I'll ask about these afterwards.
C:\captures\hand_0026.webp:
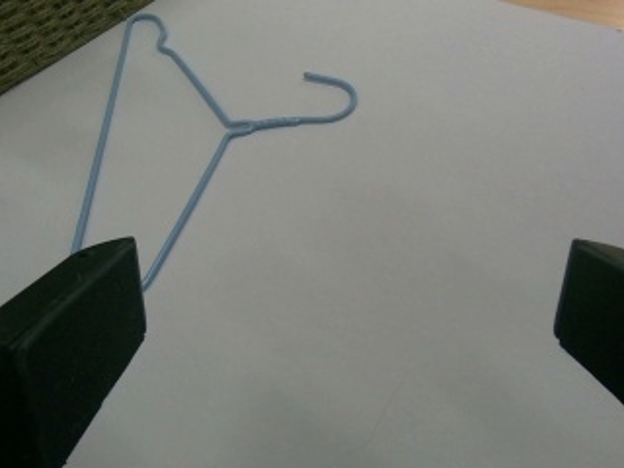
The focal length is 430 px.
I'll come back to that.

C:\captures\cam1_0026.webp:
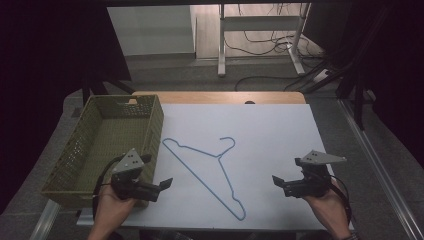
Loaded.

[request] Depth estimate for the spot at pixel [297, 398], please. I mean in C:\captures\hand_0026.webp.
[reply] 20.4 cm
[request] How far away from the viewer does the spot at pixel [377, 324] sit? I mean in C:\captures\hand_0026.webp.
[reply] 22.2 cm
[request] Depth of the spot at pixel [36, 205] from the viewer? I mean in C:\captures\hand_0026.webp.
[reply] 29.0 cm
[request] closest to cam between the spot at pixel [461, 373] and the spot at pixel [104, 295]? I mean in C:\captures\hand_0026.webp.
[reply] the spot at pixel [104, 295]
